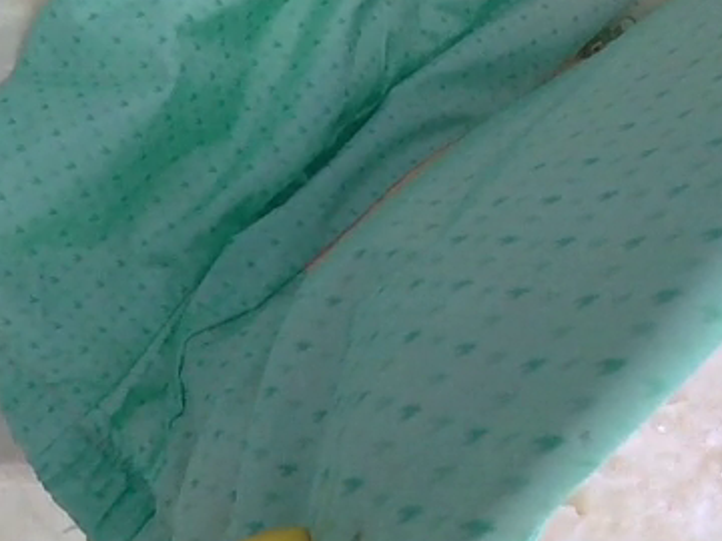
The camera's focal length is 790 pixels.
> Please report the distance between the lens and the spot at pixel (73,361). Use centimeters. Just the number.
23.8
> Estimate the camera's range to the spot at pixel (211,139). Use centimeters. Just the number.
24.7
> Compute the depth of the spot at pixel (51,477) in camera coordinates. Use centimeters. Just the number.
23.8
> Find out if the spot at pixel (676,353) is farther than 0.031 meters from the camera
yes
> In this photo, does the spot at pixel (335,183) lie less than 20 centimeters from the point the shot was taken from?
no
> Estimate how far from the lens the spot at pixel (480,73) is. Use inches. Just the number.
10.6
